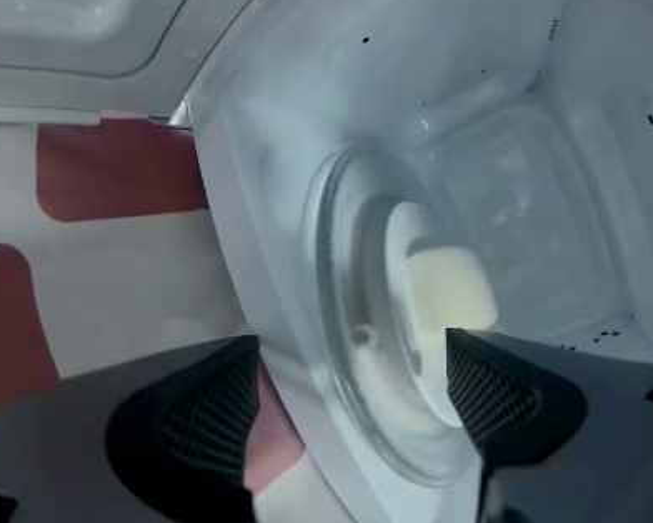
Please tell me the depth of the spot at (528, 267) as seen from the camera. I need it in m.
0.240 m
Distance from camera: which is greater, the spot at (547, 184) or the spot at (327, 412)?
the spot at (547, 184)
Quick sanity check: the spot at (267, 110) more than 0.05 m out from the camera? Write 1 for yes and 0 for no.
1
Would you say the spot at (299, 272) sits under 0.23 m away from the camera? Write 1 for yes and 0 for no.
1
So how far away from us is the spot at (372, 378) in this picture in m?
0.109 m
